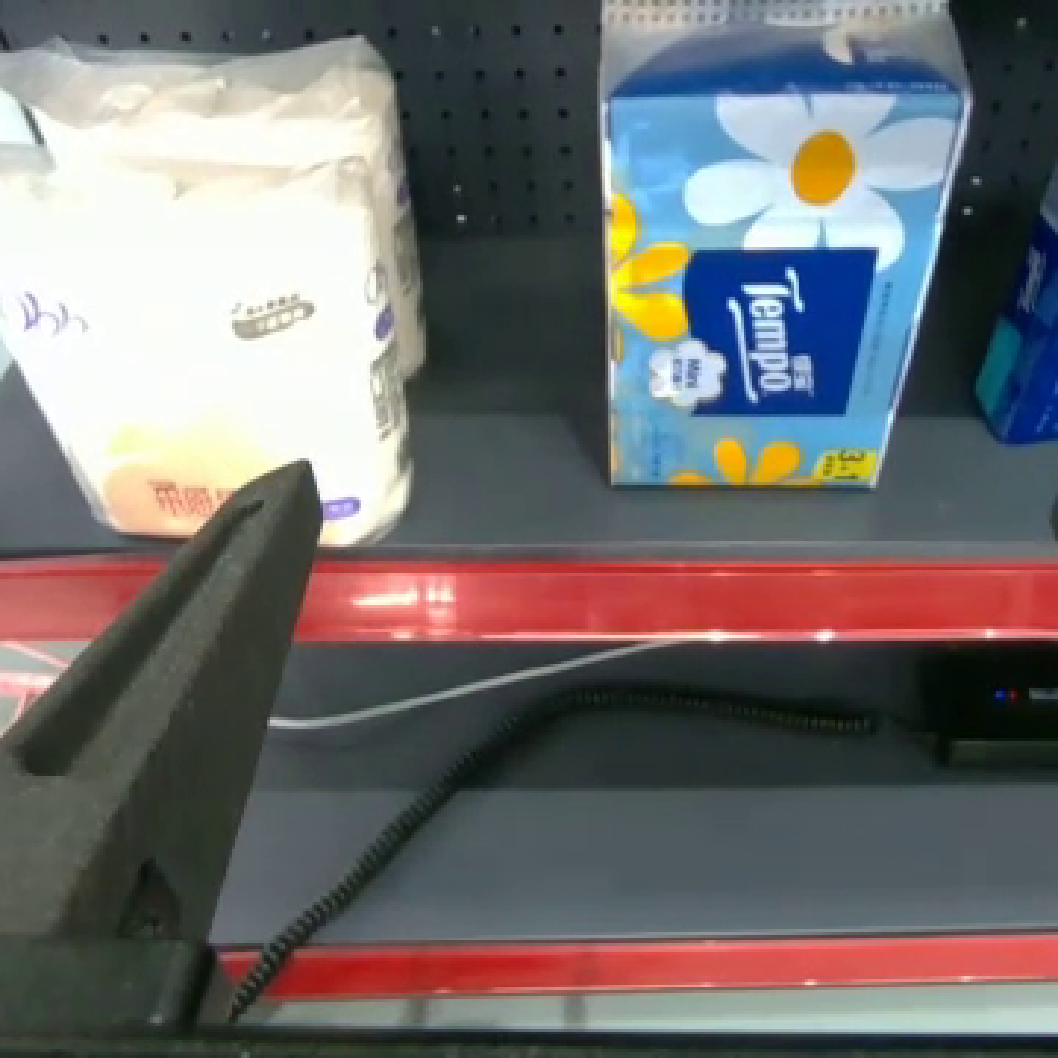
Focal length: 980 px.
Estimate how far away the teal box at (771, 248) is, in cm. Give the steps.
Actual size ≈ 13.1 cm
Opposite edges: (606, 252), (935, 246)
Size in the image = √((935 - 606)² + (252 - 246)²) = 329 px
Depth = focal length · actual size / size in the image = 980 · 13.1 / 329 = 39.0 cm
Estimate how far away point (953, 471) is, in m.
0.498
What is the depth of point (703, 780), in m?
0.808
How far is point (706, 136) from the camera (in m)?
0.357
